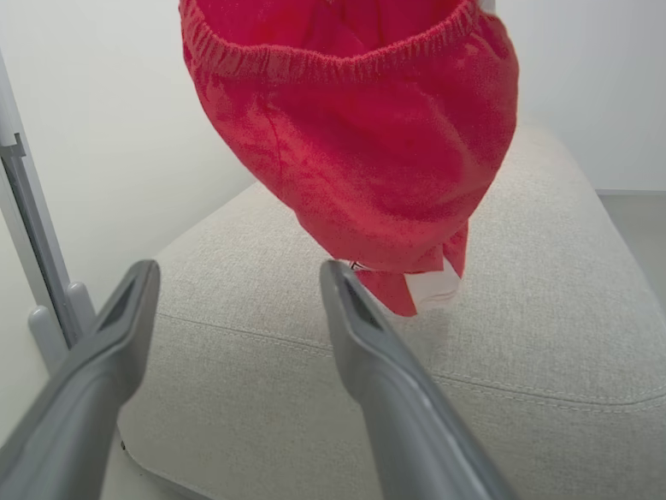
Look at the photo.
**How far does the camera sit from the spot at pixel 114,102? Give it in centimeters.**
71.5 centimeters.

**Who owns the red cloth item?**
The photo doesn't show who owns it, so I can't tell.

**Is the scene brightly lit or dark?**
The scene is brightly lit, with soft, even light.

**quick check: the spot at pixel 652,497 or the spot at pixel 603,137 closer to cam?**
The spot at pixel 652,497.

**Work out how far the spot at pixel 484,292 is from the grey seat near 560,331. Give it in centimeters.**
6.2 centimeters.

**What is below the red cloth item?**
A light grey, fabric-covered cushioned surface is below it.

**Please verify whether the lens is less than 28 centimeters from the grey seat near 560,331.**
No.

